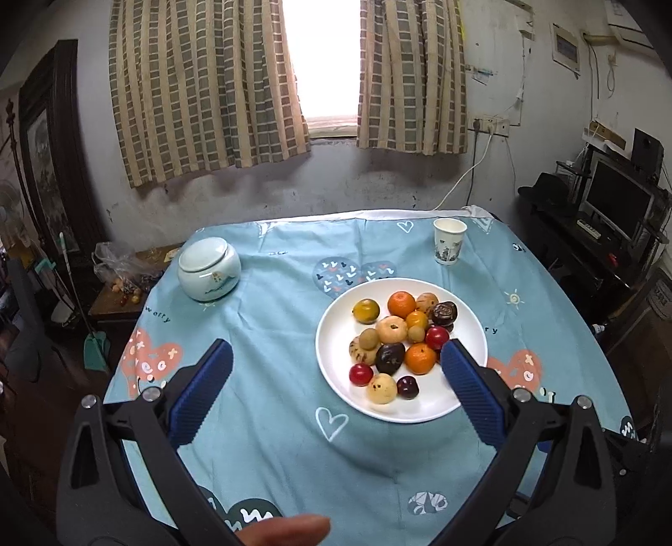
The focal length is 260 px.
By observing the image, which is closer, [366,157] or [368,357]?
[368,357]

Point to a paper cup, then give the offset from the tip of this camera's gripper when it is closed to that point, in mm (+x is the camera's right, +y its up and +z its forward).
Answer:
[450,242], offset (228, 83, 351)

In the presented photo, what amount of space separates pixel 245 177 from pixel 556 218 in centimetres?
140.0

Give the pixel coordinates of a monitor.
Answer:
(613, 202)

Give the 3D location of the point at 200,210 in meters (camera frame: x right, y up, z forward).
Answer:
(-0.652, 0.269, 1.106)

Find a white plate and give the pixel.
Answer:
(471, 336)

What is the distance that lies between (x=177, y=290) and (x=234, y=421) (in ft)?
1.07

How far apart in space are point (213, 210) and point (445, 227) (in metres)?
1.04

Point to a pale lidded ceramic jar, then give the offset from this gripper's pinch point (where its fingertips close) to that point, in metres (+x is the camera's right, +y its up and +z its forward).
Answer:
(209, 269), offset (-0.233, 0.029, 0.304)

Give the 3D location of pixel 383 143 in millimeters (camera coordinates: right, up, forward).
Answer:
(180, 470, 899)

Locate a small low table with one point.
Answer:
[106, 304]

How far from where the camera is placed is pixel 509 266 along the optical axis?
1.565ft

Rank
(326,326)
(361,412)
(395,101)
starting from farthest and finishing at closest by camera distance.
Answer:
(395,101) → (326,326) → (361,412)

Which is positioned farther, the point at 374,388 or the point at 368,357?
the point at 368,357

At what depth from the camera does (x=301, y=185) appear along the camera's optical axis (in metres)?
1.09

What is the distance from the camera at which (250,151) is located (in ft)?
2.70

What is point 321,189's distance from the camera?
1110mm

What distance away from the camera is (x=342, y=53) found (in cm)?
77.1

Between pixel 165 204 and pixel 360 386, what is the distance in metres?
1.25

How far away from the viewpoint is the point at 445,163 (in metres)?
1.04

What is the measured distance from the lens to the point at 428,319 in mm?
368

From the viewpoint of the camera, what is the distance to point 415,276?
1.620 feet
